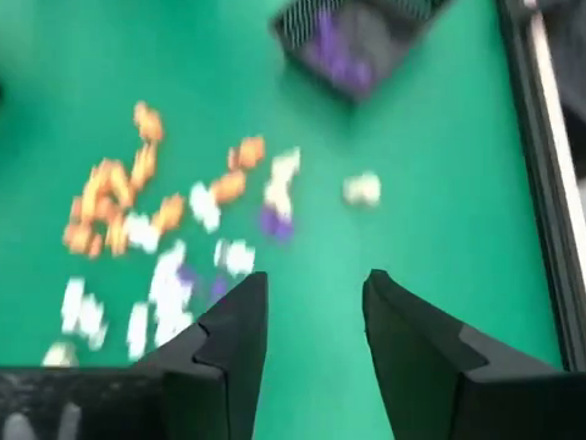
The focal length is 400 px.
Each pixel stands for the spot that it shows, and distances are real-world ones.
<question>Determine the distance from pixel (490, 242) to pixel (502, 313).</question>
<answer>Just about 6.2 cm.</answer>
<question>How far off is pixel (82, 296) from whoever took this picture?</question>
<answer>It's about 34.0 cm away.</answer>
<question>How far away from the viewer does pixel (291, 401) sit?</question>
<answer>That's 31.8 cm.</answer>
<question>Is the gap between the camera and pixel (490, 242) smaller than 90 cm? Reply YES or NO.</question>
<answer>YES</answer>
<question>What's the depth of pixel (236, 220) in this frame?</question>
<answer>Estimated at 36.0 cm.</answer>
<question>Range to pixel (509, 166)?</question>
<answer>Pixel (509, 166) sits about 38.0 cm away.</answer>
